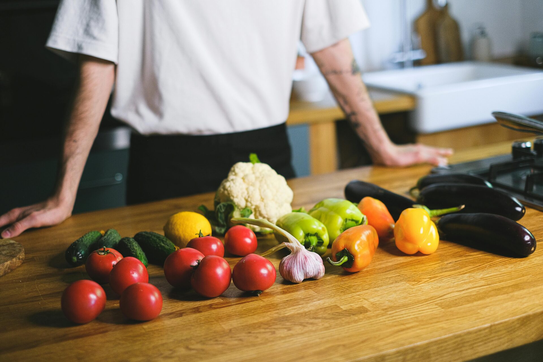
Query: Give me the width of the orange bell pepper at <354, 248>, please. Reply in plain English.
Result: It's about 0.07m across.
Query: Tell me the actual length of the green bell pepper at <304, 231>. Reply in plain English.
Result: It measures roughly 0.09m.
Query: The yellow bell pepper at <416, 232> — how wide is it in reality? Reply in plain English.
Result: My estimate is 0.07m.
Query: What's the length of the vector from the eggplant at <472, 199> to the red tomato at <83, 301>? Reply in plain English.
Result: About 0.72m apart.
Query: Tell me how far into the scene the lemon at <185, 227> sits, measured from the camera. Reply in plain English.
Result: 1.40m.
Query: the red tomato at <83, 301> vs the eggplant at <472, 199>, which is further away
Reply in plain English.
Result: I'd go with the eggplant.
Query: If I'm looking through this camera, how far away is the green bell pepper at <304, 231>? Reply in plain English.
Result: The camera is 1.35m from the green bell pepper at <304, 231>.
Query: Now find how far the lemon at <185, 227> is from the green bell pepper at <304, 231>. Reply in plain English.
Result: 0.21m or so.
